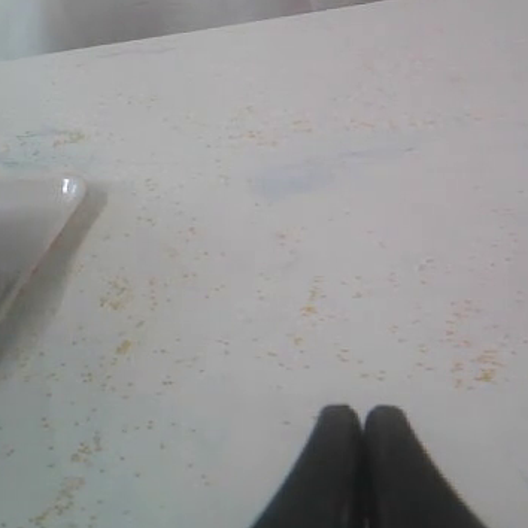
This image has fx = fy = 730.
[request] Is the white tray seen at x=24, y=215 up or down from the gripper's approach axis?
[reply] down
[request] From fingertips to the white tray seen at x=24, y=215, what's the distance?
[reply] 41.1 centimetres
